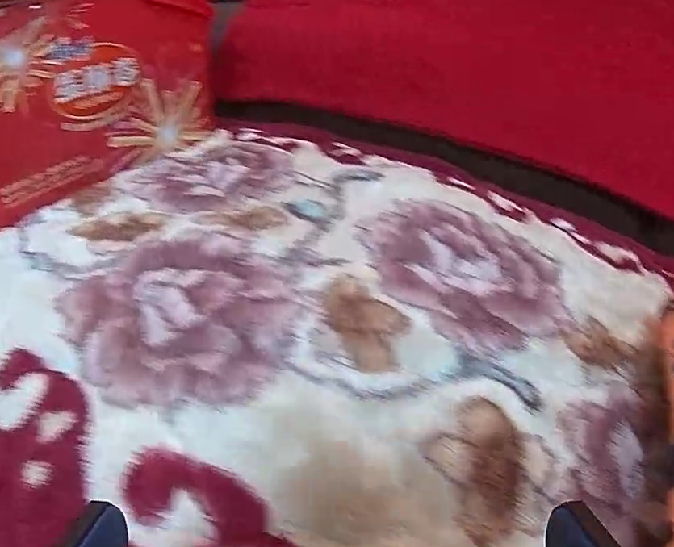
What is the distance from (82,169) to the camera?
0.41 meters

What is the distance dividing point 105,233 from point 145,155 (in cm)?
16.0

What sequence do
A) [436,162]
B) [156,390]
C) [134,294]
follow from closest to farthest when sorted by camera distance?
[156,390], [134,294], [436,162]

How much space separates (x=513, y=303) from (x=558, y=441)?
0.342 feet

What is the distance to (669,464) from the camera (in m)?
0.19

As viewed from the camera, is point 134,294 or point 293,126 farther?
point 293,126

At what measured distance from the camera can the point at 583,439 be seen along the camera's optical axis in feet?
0.77

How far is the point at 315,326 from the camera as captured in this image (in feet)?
0.86

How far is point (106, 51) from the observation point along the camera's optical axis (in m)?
0.39

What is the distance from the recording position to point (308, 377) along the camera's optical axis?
23.5 centimetres

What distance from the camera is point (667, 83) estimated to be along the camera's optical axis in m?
0.45

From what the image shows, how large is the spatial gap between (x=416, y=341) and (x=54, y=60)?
37.1 centimetres

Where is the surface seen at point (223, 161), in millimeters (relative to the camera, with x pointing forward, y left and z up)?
(458, 106, 109)

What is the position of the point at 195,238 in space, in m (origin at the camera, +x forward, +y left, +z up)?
(0.333, 0.097, 0.026)

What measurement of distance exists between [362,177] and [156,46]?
0.813ft

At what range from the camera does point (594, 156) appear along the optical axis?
482mm

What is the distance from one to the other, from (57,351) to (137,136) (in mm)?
286

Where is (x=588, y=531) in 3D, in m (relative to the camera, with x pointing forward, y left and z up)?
(0.085, -0.055, -0.053)

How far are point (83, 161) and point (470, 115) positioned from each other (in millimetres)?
406

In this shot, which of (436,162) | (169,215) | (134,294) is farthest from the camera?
(436,162)

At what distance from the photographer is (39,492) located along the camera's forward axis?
6.77 inches

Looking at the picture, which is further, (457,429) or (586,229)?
(586,229)

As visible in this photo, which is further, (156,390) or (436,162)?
(436,162)
